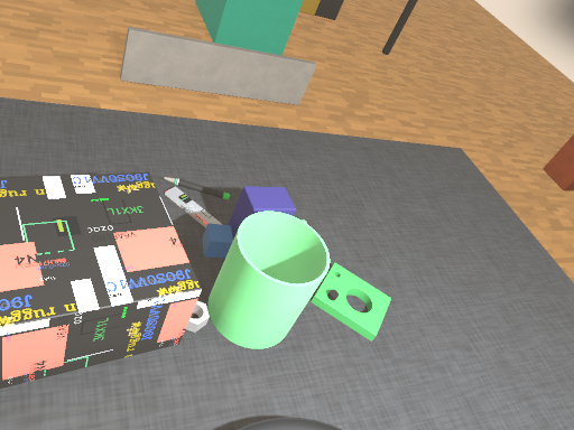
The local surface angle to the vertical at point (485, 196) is 90°.
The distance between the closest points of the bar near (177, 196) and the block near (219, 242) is 0.7 cm.
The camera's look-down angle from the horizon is 39°.
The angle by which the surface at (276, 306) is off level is 90°.
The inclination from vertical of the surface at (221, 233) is 90°.
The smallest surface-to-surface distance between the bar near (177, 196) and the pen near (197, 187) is 0.5 cm.
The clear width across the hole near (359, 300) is 3.3 cm.
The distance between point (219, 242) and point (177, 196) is 9.5 cm.
